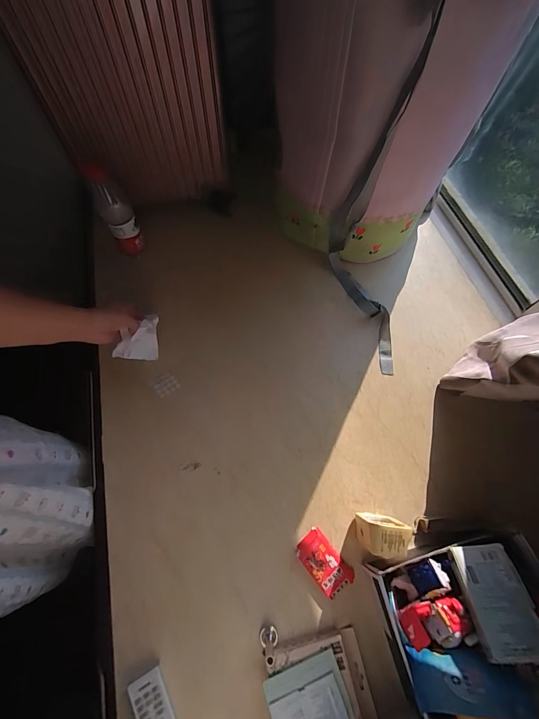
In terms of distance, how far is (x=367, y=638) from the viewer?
0.462 metres

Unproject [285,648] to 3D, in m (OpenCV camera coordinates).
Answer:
(0.023, 0.413, 0.447)

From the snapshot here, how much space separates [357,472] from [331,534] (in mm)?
112

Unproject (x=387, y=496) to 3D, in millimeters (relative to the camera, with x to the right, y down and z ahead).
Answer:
(204, 236, 542)

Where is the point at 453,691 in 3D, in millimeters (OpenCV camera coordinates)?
(205, 369, 348)

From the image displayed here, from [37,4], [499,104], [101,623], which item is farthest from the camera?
[101,623]

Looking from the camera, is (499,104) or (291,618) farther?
(499,104)

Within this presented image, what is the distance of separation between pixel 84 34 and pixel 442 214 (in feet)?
2.560

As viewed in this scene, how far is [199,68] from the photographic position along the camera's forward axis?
0.521 meters

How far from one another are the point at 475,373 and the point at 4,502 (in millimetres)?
706

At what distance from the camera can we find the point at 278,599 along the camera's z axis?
0.482m

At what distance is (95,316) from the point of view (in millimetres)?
461

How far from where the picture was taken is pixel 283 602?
0.480 m

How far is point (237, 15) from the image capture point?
0.604 meters

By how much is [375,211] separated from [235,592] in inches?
27.34

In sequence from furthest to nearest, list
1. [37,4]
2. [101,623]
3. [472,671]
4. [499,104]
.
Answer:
[101,623], [499,104], [37,4], [472,671]

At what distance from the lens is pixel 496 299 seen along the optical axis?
679mm

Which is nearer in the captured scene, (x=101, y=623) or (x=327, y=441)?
(x=327, y=441)

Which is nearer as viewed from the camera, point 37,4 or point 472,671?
point 472,671

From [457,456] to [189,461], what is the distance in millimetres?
479

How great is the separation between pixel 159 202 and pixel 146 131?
0.157 metres

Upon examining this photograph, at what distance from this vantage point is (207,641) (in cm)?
45.7

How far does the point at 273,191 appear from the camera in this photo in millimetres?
701
